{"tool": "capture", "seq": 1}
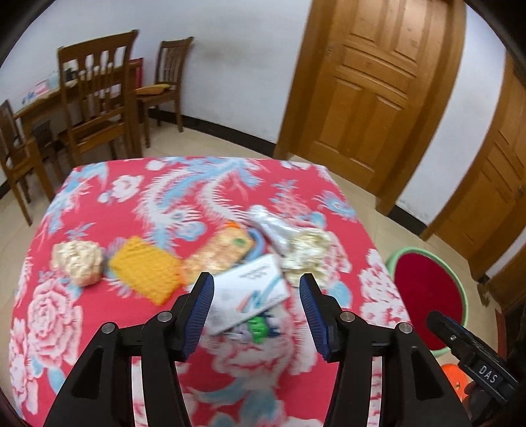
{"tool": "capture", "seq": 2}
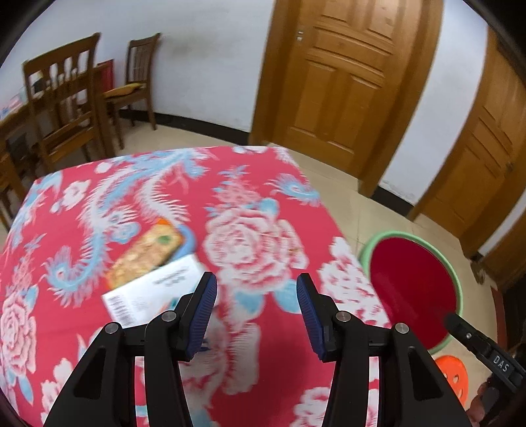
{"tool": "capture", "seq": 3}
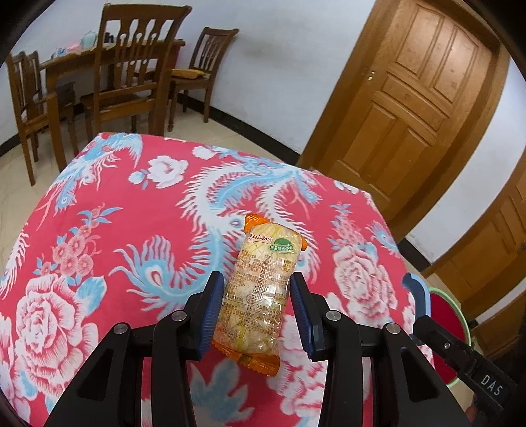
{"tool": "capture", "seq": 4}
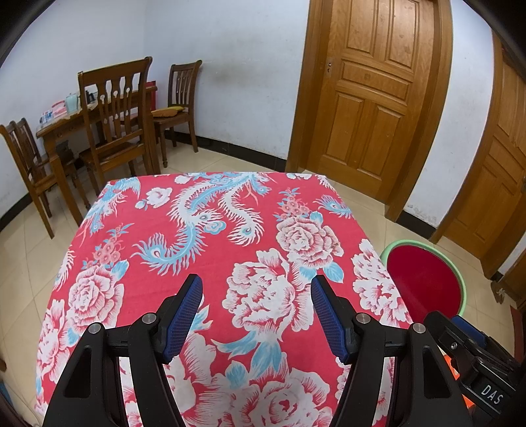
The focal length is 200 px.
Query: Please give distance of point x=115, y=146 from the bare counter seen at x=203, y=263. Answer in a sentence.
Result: The distance of point x=115, y=146 from the bare counter seen at x=203, y=263 is about 109.2 cm.
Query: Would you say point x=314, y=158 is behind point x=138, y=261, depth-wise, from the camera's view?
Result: yes
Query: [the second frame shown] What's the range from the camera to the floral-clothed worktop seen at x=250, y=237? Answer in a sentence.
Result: The picture puts the floral-clothed worktop seen at x=250, y=237 at a depth of 23.7 cm.
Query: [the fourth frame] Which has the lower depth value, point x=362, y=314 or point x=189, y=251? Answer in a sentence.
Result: Measured from the camera, the closer of point x=362, y=314 and point x=189, y=251 is point x=362, y=314.
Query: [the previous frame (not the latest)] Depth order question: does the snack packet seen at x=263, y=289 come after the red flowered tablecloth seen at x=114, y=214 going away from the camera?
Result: no
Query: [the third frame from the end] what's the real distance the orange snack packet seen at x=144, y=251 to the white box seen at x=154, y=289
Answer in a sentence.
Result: Measured in 3D, the distance from the orange snack packet seen at x=144, y=251 to the white box seen at x=154, y=289 is 5.1 cm.
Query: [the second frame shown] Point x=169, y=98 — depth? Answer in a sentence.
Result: Seen from the camera, point x=169, y=98 lies at a depth of 137.4 cm.
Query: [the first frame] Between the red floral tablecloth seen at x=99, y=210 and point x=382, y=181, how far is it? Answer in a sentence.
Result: distance from point x=382, y=181 to the red floral tablecloth seen at x=99, y=210 is roughly 169.4 cm
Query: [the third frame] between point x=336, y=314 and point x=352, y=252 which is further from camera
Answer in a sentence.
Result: In terms of distance to the camera, between point x=336, y=314 and point x=352, y=252 the larger belongs to point x=352, y=252.
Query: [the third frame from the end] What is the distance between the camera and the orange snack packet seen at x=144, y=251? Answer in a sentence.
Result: Measured from the camera, the orange snack packet seen at x=144, y=251 is 17.5 cm away.
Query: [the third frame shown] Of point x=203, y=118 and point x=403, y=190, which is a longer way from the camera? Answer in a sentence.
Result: Looking at point x=203, y=118 and point x=403, y=190, the one further back is point x=203, y=118.
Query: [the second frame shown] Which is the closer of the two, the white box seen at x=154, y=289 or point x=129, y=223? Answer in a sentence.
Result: Weighing the white box seen at x=154, y=289 against point x=129, y=223 for camera distance, the nearer is the white box seen at x=154, y=289.
